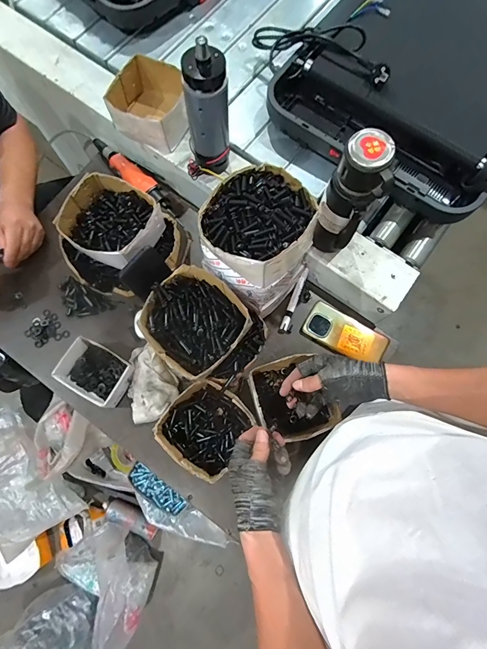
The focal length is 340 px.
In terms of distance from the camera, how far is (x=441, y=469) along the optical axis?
320 mm

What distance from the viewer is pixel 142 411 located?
0.621m

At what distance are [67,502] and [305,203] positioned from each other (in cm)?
115.1

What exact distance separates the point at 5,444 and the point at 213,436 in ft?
2.811

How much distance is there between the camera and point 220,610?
112.3 centimetres

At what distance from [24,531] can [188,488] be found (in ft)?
2.626

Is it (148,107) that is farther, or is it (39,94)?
(39,94)

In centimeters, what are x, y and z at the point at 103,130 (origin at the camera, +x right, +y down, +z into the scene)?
(-33.3, -46.1, 80.6)

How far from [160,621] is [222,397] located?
0.981m

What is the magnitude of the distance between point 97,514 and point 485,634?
124.9cm

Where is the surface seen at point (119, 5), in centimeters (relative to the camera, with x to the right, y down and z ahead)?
(-27.1, -69.6, 73.9)

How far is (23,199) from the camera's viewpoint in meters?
0.718

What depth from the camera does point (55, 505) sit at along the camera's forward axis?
1071 mm

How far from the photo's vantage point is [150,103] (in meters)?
0.752

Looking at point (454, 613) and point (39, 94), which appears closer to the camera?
point (454, 613)

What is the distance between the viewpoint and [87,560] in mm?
1090

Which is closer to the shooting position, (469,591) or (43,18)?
(469,591)

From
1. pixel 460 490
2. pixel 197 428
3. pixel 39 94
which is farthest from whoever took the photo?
pixel 39 94

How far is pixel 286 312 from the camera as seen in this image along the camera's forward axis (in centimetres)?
69.4

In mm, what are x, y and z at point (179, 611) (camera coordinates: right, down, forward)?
(-212, 951, 1122)

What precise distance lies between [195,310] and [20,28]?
0.842 m

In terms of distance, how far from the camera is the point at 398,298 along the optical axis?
0.649 meters

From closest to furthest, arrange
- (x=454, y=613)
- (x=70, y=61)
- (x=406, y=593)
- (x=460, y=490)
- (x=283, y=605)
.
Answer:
(x=454, y=613)
(x=406, y=593)
(x=460, y=490)
(x=283, y=605)
(x=70, y=61)
